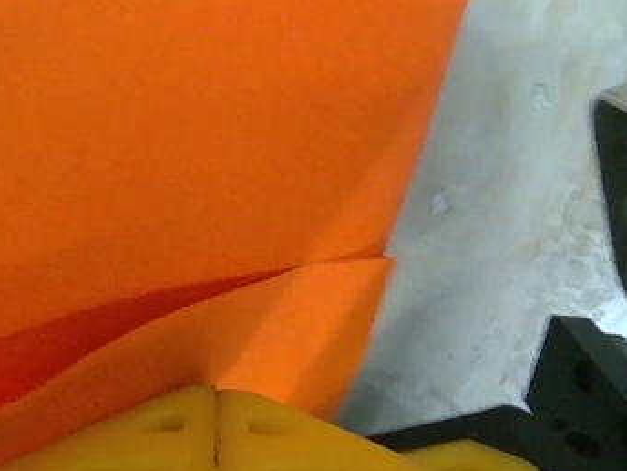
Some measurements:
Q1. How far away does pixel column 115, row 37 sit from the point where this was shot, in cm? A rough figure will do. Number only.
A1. 6

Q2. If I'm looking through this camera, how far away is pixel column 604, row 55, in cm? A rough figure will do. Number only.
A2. 23

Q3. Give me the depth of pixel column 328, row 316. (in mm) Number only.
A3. 114

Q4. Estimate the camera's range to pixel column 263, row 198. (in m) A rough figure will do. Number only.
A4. 0.09

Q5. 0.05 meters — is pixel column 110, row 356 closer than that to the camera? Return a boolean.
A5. False

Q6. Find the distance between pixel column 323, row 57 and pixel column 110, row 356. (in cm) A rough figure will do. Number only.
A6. 4

